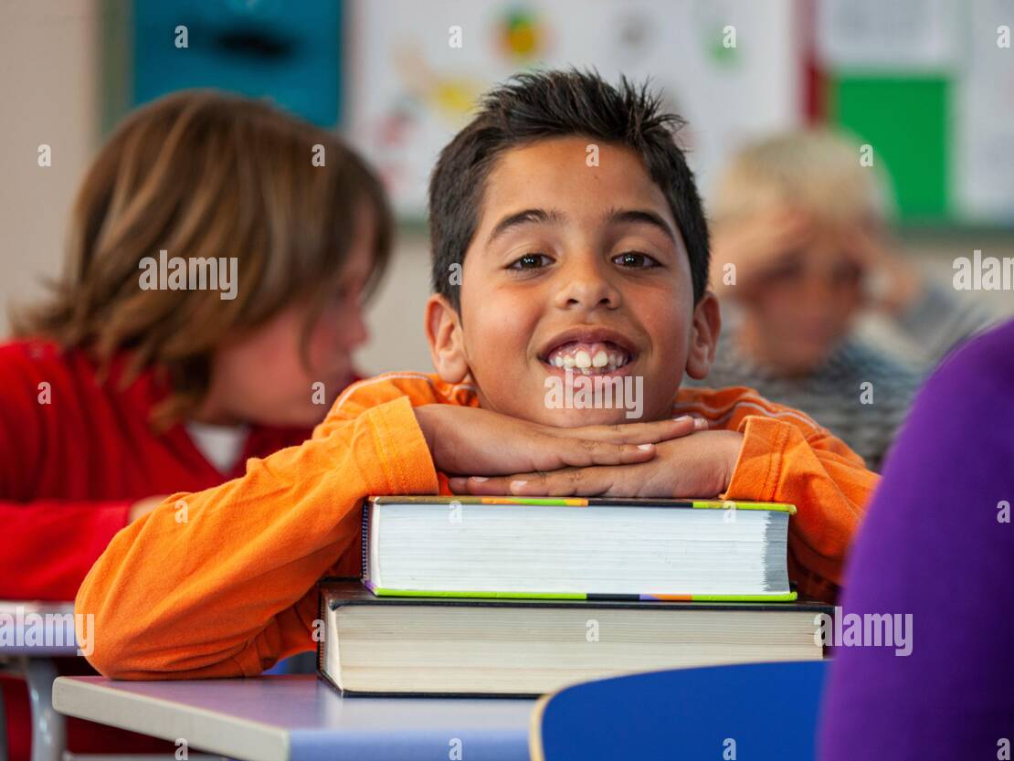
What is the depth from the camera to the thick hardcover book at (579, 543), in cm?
167.2
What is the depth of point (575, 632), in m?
1.67
